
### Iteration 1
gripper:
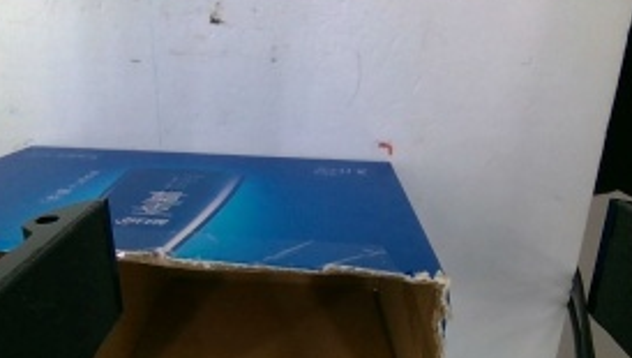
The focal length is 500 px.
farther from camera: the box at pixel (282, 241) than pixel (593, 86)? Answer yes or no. no
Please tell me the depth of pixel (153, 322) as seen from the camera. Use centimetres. approximately 30.6 cm
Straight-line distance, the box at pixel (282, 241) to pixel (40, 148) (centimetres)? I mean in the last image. approximately 21.7 cm

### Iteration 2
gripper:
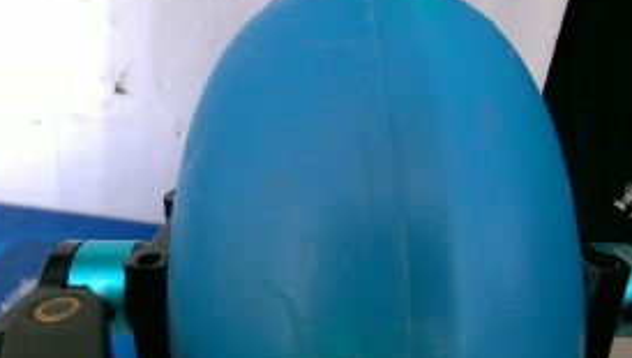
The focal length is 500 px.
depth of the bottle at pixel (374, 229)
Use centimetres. approximately 6.4 cm
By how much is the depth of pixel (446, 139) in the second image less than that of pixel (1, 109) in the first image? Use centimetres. 26.3 cm
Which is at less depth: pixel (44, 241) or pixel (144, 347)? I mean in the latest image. pixel (144, 347)
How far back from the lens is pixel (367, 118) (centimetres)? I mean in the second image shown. approximately 6.8 cm
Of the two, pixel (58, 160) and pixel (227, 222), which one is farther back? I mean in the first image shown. pixel (58, 160)
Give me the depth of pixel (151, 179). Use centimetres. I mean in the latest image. approximately 32.6 cm
